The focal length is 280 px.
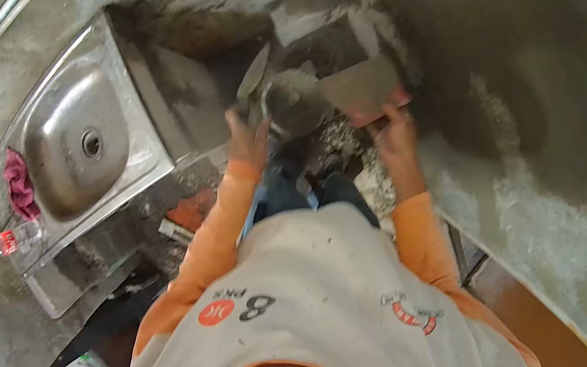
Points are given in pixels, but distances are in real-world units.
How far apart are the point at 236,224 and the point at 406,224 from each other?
0.299 meters

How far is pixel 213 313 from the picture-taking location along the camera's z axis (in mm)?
274

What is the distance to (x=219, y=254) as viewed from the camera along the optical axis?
43.5 cm

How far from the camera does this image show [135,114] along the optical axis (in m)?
0.520

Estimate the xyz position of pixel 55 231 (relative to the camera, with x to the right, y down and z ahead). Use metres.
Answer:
(-0.690, 0.150, 0.583)

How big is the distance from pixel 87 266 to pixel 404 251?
4.454ft

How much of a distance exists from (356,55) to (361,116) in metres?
0.910

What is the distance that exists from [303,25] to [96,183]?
965 millimetres

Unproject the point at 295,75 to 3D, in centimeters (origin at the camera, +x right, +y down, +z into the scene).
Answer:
(1.0, -47.1, 116.0)

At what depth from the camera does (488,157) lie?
1.825 ft

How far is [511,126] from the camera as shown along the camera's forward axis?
0.420 metres

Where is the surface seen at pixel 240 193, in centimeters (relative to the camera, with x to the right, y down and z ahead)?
(-8.9, 1.6, 46.7)

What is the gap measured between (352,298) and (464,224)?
0.878 metres

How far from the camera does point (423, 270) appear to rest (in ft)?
1.354

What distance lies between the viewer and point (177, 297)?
0.359 m

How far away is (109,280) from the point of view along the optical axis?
120.2cm

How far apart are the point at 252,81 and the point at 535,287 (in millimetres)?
889

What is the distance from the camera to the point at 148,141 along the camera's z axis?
0.536 meters
